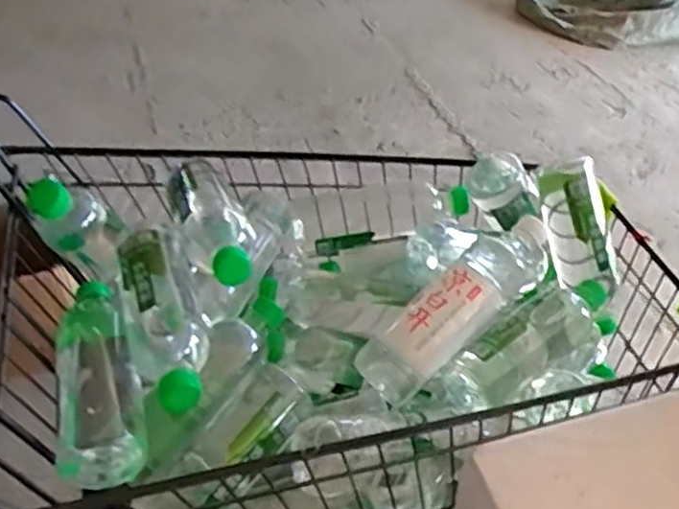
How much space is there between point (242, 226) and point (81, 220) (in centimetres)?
14.6

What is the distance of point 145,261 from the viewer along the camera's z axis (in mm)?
628

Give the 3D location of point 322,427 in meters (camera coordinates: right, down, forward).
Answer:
(-0.014, 0.146, 0.605)

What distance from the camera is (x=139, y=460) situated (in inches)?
22.49

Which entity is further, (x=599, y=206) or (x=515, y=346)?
(x=599, y=206)

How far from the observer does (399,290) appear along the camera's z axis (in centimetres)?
74.1

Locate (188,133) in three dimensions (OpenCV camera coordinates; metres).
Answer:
(-0.510, -0.408, 2.413)

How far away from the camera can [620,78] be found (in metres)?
2.601

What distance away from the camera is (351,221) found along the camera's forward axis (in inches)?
32.60

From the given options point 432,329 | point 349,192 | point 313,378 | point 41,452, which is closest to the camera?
point 41,452

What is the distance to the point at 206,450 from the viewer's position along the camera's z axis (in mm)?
588

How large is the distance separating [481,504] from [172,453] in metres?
0.254

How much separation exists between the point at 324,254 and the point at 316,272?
4.2cm

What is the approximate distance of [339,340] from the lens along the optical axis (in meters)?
0.726

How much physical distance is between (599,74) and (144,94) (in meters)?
1.614

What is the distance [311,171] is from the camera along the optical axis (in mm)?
787

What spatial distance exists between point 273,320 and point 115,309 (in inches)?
5.66

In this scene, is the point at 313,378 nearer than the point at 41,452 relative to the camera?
No

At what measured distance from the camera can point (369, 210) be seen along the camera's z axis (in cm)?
82.9

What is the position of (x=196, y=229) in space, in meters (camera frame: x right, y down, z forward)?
(-0.135, -0.023, 0.673)

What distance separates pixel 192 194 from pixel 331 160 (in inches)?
7.10

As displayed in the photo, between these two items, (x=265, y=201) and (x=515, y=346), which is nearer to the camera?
(x=515, y=346)

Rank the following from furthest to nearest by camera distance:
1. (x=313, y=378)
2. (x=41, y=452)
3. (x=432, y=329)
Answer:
(x=313, y=378) → (x=432, y=329) → (x=41, y=452)
